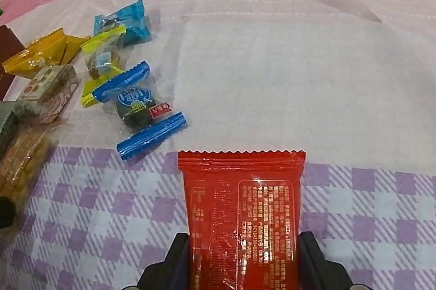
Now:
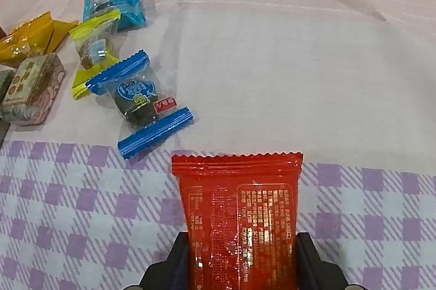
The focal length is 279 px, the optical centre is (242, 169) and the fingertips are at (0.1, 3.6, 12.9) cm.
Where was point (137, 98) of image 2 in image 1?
[134, 104]
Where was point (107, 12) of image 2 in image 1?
[114, 27]
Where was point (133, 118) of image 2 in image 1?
[131, 122]
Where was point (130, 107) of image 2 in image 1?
[128, 112]
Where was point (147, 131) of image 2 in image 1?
[143, 135]
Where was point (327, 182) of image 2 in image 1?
[314, 182]
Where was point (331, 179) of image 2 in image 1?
[319, 178]
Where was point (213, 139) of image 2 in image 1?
[206, 141]
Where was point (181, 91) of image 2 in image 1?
[178, 98]
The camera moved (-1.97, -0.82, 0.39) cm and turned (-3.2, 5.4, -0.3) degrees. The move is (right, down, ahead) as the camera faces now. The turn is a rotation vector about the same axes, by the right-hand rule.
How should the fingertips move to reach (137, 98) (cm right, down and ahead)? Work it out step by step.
In image 1: (134, 104)
Lens distortion: significant, but it mostly cancels in the depth
With the camera's turn undone = (134, 104) rotated by (3.2, -5.4, 0.3) degrees = (101, 83)
Shift in x = 101 - 137 = -36 px
Pixels from centre = 101 - 242 = -141 px
Depth = (focal length * move right - pixels from centre * move ahead) / shift = (279 * (-1.97) - (-141) * 0.39) / (-36) = (-549.63 - (-54.99)) / (-36) = -494.64 / (-36) = 13.7 cm
Right of the camera ~ -5.6 cm
Down from the camera ~ -3.8 cm
From the fingertips = (right, down, depth) - fingertips = (-5.6, -3.8, 13.7) - (0.1, 3.6, 12.9) = (-5.7, -7.4, 0.8) cm
Would the fingertips close on that exact spot? no
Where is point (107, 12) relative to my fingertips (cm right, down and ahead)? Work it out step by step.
In image 1: (114, 27)
Lens distortion: significant, but it mostly cancels in the depth
With the camera's turn undone = (114, 27) rotated by (3.2, -5.4, 0.3) degrees = (77, -2)
Shift in x = 77 - 107 = -30 px
Pixels from centre = 77 - 242 = -165 px
Depth = (focal length * move right - pixels from centre * move ahead) / shift = (279 * (-1.97) - (-165) * 0.39) / (-30) = (-549.63 - (-64.35)) / (-30) = -485.28 / (-30) = 16.2 cm
Right of the camera ~ -9.8 cm
Down from the camera ~ -11.5 cm
From the fingertips = (right, down, depth) - fingertips = (-9.8, -11.5, 16.2) - (0.1, 3.6, 12.9) = (-9.9, -15.1, 3.3) cm
Would the fingertips close on that exact spot? no
